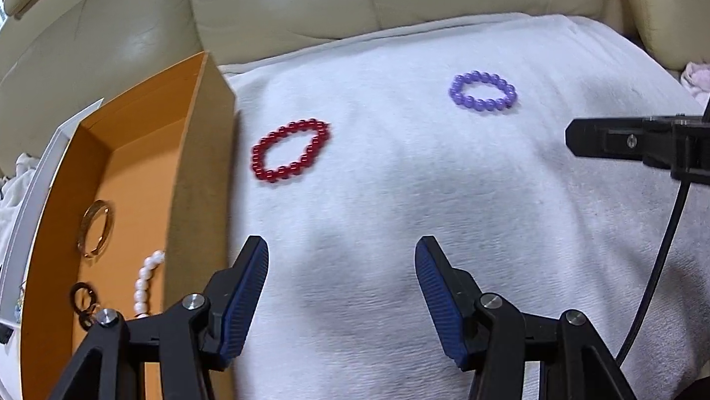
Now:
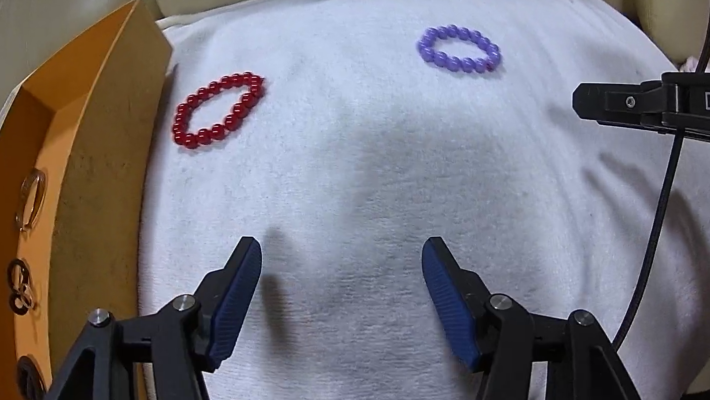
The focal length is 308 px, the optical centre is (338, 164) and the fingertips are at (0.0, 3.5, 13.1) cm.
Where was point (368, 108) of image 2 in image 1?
[418, 145]
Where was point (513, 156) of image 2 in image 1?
[531, 175]
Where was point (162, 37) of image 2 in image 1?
[227, 84]
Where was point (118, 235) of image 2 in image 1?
[212, 255]
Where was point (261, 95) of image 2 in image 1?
[327, 138]
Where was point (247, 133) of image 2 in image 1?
[320, 168]
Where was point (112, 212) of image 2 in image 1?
[208, 235]
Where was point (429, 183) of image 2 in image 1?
[469, 199]
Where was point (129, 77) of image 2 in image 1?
[210, 121]
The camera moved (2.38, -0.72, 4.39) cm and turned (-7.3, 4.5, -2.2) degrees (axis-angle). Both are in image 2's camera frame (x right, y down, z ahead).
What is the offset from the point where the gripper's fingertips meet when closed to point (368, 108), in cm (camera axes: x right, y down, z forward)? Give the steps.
In image 1: (418, 145)
Lens distortion: too large to triangulate
Depth ≈ 17.2 cm
Right of the camera = (x − centre x) × depth / focal length = (368 − 338) × 17.2 / 308 = 1.7 cm
Down from the camera = (y − centre y) × depth / focal length = (108 − 164) × 17.2 / 308 = -3.1 cm
Offset = (right, down, depth) − fingertips = (1.7, -3.1, 17.2) − (0.0, 3.5, 13.1) = (1.7, -6.6, 4.1) cm
Between the fingers? no
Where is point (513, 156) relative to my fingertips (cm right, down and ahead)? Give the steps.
In image 1: (531, 175)
Lens distortion: too large to triangulate
Depth ≈ 14.3 cm
Right of the camera ≈ 9.2 cm
Down from the camera ≈ -0.4 cm
Offset = (right, down, depth) − fingertips = (9.2, -0.4, 14.3) − (0.0, 3.5, 13.1) = (9.2, -3.9, 1.2) cm
Between the fingers? no
